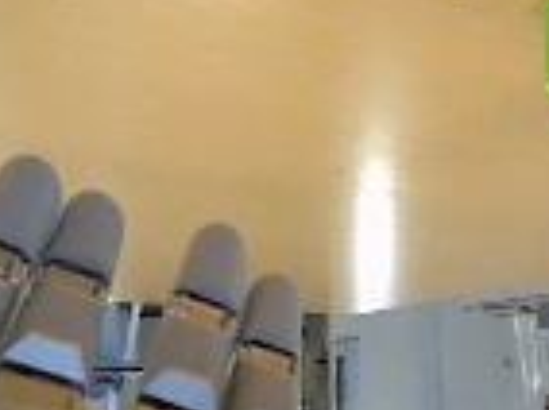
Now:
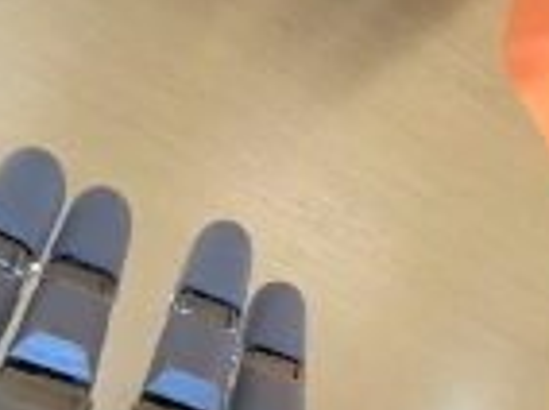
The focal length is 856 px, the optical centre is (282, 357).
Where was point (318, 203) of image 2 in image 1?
out of view
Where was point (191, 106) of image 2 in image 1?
out of view
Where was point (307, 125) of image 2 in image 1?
out of view
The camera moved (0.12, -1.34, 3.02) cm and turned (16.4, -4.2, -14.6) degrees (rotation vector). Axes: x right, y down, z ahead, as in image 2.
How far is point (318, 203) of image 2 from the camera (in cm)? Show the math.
Match in image 1: out of view, so can't triangulate
Estimated depth ≈ 31.1 cm
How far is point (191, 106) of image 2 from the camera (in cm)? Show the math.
Match in image 1: out of view, so can't triangulate
Estimated depth ≈ 27.9 cm
